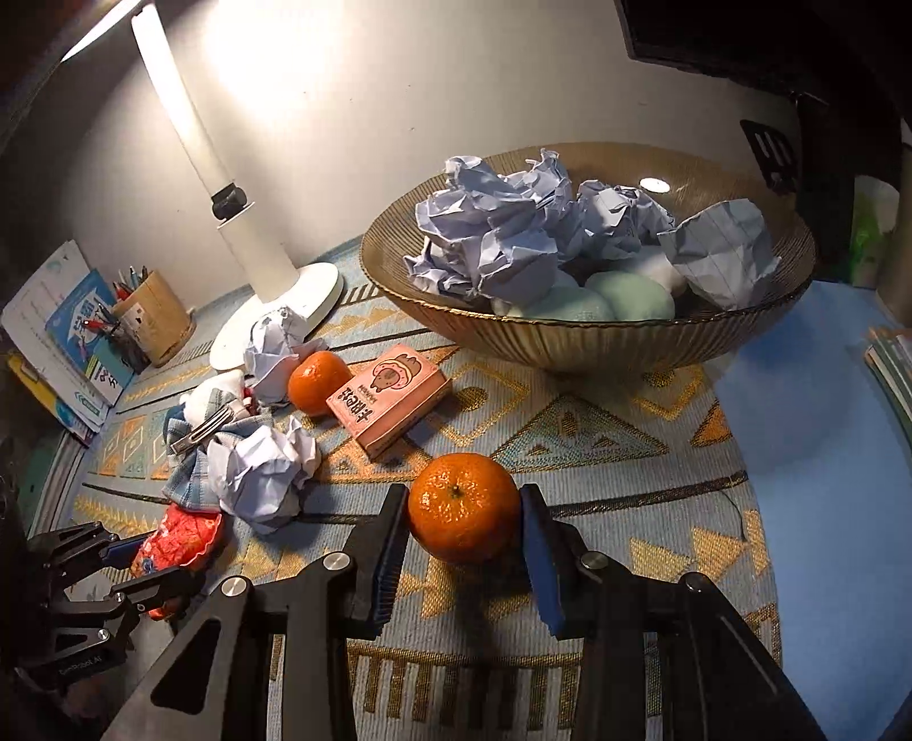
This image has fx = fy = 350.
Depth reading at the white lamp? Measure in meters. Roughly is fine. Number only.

0.30

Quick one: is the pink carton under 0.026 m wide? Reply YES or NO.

NO

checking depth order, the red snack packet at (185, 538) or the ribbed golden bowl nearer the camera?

ribbed golden bowl

